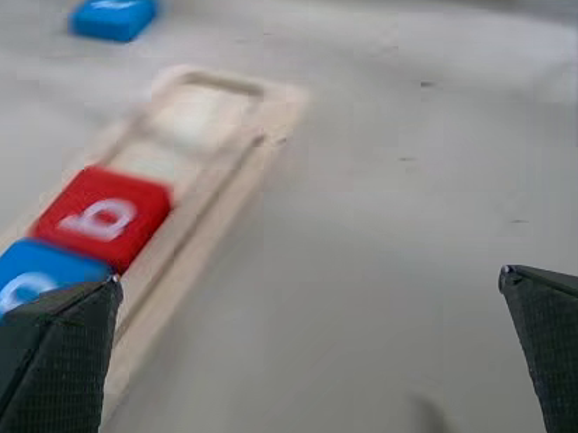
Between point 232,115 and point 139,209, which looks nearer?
point 139,209

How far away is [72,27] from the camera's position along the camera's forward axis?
242 millimetres

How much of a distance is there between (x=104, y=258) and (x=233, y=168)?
5.2 cm

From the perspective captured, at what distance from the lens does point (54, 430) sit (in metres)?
0.069

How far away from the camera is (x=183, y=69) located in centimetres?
21.4

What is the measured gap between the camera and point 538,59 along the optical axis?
0.753 feet

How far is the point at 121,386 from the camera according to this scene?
0.120 m

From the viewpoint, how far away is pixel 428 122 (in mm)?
198

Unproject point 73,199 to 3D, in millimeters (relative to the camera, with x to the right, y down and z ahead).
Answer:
(-61, -5, 156)

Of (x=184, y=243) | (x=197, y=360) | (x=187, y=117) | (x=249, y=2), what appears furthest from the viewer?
(x=249, y=2)

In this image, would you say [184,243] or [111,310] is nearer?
[111,310]

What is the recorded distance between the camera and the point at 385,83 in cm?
21.6

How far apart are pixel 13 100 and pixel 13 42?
0.154 ft

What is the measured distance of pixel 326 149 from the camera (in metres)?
0.187

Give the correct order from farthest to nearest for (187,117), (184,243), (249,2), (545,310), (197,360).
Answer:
(249,2)
(187,117)
(184,243)
(197,360)
(545,310)

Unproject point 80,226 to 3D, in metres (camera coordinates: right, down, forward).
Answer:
(-0.056, 0.003, 0.148)

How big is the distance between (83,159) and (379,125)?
0.329 feet

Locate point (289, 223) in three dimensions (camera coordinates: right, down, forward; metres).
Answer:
(0.000, 0.002, 0.162)

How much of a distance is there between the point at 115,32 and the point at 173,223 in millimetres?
121

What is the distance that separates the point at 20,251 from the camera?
0.464 ft

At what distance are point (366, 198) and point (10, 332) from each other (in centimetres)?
11.8

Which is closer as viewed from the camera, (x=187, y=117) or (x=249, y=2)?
(x=187, y=117)

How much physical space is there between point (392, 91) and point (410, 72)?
0.016m
